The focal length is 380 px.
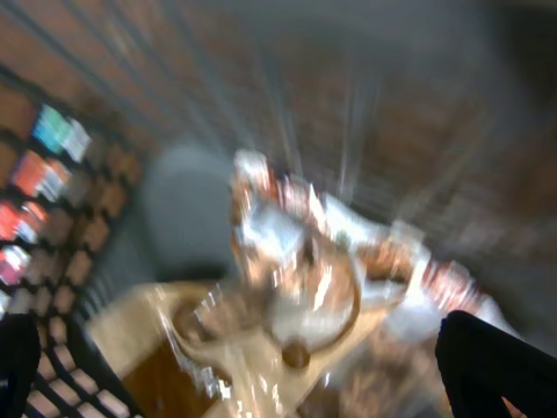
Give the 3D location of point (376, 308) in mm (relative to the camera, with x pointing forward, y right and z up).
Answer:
(275, 68, -70)

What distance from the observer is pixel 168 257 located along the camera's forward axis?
33.0cm

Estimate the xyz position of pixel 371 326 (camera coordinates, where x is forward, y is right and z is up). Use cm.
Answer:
(27.6, 6.5, -8.4)

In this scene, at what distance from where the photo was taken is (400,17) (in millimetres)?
347

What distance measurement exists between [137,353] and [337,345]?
15.8 centimetres

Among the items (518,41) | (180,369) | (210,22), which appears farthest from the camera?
(210,22)

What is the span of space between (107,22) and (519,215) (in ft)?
1.432

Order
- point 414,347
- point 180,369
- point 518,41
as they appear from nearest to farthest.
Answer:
point 414,347 → point 180,369 → point 518,41

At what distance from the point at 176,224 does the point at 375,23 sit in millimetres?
255

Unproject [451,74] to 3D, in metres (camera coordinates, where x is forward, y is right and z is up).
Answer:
(0.334, 0.146, 0.114)

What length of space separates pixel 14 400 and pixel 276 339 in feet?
0.706

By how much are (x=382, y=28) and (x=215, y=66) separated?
0.158 meters

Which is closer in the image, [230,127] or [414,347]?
[414,347]

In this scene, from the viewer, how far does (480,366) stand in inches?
3.28

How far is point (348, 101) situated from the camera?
0.339 meters

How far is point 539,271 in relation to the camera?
275 millimetres

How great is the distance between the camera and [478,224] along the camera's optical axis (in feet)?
0.969

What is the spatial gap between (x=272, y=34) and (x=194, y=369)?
1.024 ft

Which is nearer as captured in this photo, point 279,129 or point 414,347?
point 414,347

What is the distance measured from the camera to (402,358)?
271mm

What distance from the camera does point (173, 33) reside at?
382mm

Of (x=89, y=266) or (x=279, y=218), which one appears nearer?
(x=279, y=218)

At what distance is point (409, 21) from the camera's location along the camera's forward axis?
13.61 inches
